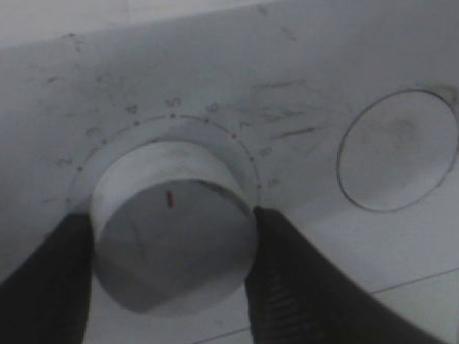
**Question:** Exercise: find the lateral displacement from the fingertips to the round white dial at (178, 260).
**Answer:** Right by 0.2 centimetres.

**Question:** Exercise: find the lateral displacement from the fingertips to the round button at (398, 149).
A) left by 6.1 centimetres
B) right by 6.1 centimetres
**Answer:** B

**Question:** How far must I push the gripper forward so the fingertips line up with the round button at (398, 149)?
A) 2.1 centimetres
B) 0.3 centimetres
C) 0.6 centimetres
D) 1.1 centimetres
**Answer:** A

